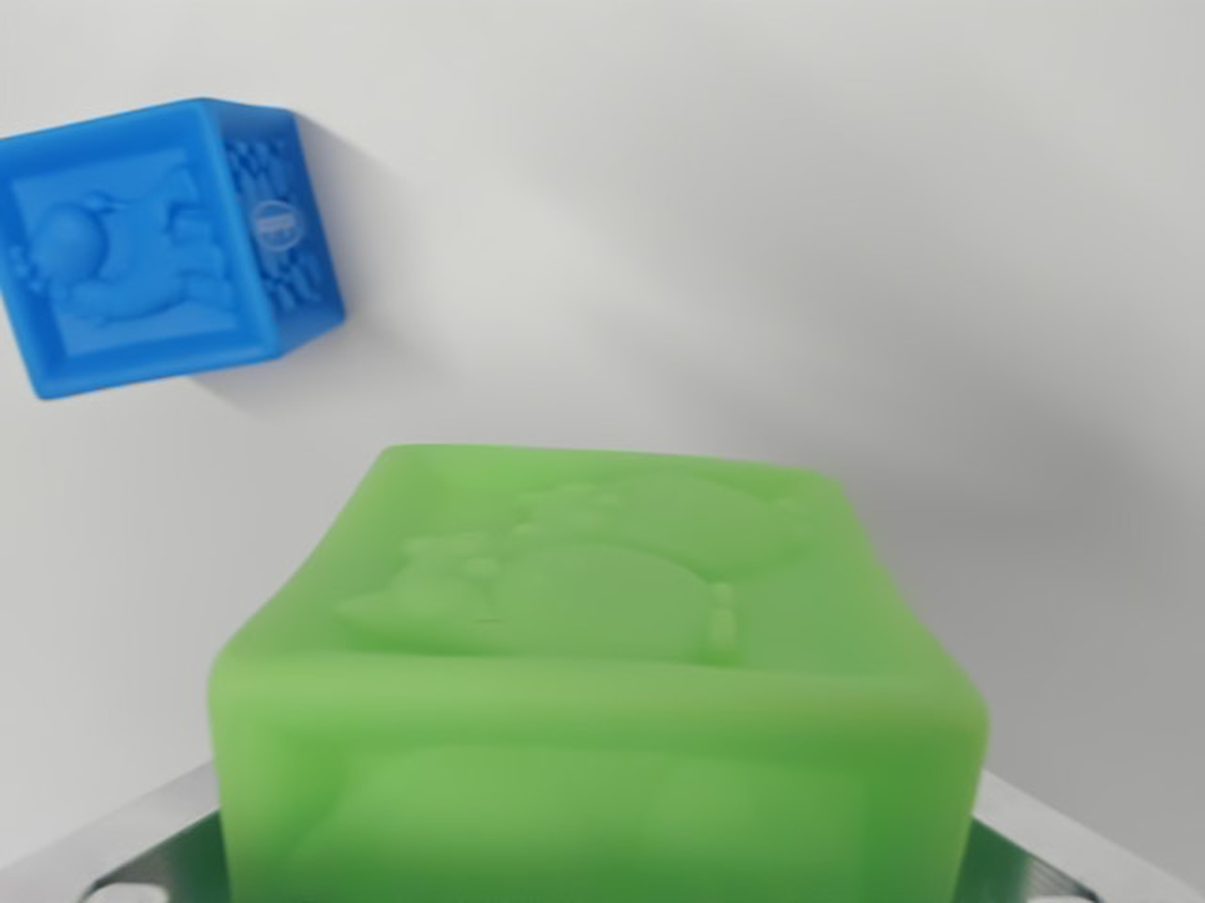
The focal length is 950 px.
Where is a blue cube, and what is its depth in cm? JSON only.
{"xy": [164, 253], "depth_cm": 20.0}
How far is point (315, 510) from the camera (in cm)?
26.8
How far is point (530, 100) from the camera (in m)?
0.238
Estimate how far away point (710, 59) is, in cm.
23.5
